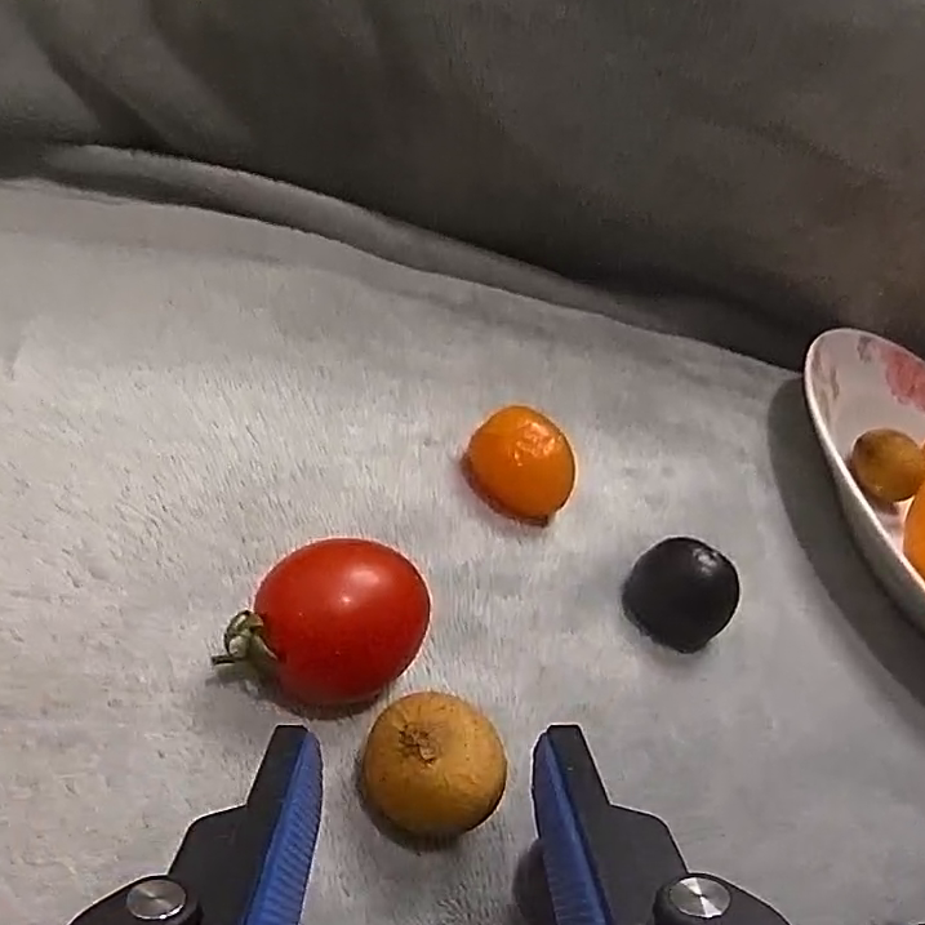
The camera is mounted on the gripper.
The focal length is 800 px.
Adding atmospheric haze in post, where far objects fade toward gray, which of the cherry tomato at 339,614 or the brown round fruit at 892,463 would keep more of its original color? the cherry tomato
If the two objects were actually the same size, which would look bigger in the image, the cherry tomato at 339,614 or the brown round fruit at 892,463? the cherry tomato
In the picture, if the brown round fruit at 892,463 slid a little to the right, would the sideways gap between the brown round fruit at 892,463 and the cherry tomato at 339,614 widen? yes
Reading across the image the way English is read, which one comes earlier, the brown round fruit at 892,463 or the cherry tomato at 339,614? the cherry tomato
